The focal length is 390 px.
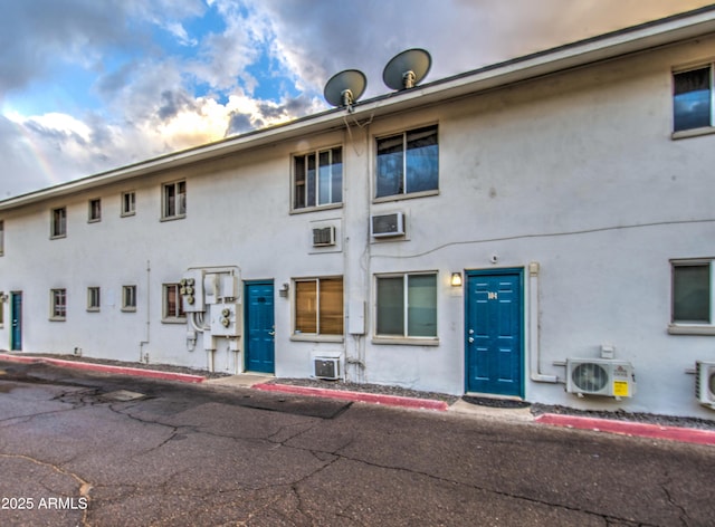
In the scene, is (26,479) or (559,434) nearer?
(26,479)

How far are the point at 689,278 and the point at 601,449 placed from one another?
3009mm

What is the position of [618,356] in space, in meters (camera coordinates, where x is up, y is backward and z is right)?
(-1.46, -6.16, 4.07)

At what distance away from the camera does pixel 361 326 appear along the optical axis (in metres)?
8.13

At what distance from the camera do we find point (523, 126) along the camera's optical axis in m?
6.95

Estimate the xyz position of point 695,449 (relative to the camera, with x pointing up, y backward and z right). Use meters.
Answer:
(-2.29, -4.85, 4.16)

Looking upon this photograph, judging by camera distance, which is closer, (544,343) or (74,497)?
(74,497)

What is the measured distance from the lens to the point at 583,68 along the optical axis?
21.2 ft

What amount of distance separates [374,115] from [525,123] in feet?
9.62

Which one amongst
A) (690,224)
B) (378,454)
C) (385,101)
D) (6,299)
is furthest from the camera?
(6,299)

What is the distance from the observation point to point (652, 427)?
5344 mm

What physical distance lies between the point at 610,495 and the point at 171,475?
4436 millimetres

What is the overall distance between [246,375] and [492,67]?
329 inches

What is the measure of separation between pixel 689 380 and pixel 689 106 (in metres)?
4.09

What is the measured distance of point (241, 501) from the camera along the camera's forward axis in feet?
11.9

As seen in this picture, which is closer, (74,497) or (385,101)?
(74,497)

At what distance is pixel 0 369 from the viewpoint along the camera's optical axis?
11508mm

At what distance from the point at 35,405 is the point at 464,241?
8.31m

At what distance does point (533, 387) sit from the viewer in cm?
669

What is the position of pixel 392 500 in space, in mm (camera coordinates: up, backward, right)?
(-2213, -3674, 328)

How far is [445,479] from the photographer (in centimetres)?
412

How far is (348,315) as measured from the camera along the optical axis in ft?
27.5

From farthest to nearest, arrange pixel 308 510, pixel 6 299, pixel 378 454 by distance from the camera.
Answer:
pixel 6 299
pixel 378 454
pixel 308 510
